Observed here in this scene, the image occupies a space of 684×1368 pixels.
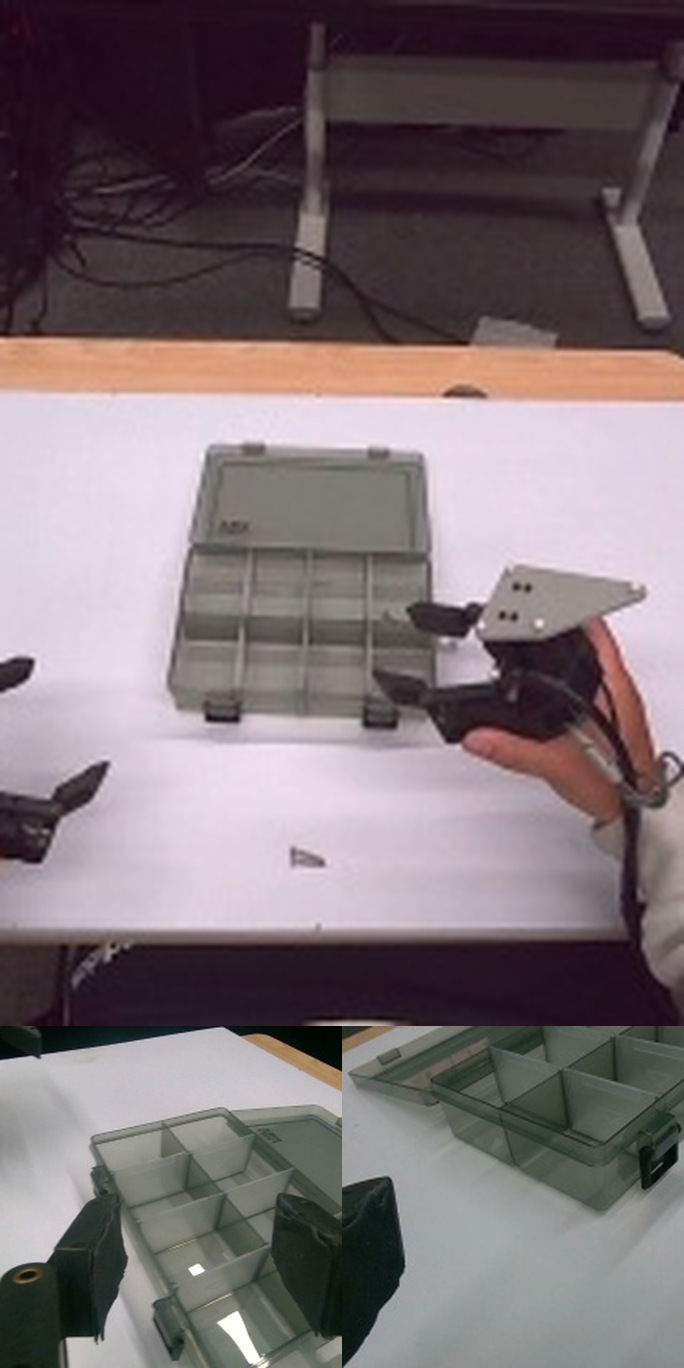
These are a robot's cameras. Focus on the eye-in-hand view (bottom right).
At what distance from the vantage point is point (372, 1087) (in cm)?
34.4

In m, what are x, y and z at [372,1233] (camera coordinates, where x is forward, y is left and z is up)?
(0.086, 0.029, -0.008)

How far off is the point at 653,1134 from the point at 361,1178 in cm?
17.9

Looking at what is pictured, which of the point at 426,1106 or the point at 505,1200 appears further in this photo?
the point at 426,1106

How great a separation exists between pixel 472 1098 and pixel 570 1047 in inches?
3.84

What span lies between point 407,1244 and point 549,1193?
7.8 centimetres

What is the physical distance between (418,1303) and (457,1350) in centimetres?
3.1

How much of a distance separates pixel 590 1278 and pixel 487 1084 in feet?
0.516

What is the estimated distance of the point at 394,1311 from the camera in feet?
0.588

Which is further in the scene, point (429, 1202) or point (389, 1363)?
point (429, 1202)

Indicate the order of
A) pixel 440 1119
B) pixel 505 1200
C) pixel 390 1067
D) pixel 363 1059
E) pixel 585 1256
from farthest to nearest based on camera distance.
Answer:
pixel 363 1059 → pixel 390 1067 → pixel 440 1119 → pixel 505 1200 → pixel 585 1256

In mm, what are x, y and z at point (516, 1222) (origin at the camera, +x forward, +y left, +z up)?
(204, -2, -13)

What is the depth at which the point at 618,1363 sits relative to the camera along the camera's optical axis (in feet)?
0.463

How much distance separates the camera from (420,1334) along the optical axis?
169 mm

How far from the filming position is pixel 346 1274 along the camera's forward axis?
78 mm

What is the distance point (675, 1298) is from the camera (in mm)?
155

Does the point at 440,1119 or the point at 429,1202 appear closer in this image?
the point at 429,1202

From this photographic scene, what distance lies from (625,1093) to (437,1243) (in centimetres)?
12.1

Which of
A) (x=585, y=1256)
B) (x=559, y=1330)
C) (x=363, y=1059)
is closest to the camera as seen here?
(x=559, y=1330)

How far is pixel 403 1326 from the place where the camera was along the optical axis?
173mm

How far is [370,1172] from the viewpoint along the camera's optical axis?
261 mm

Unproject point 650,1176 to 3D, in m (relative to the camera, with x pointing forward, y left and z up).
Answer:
(0.187, -0.066, 0.010)

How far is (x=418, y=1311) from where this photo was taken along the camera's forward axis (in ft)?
0.581
